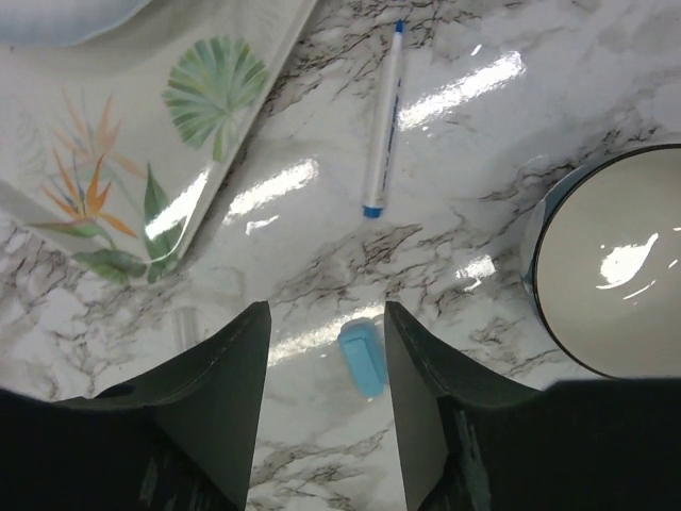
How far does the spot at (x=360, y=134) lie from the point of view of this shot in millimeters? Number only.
254
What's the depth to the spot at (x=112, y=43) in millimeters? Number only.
255
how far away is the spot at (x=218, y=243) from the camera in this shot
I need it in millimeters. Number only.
283
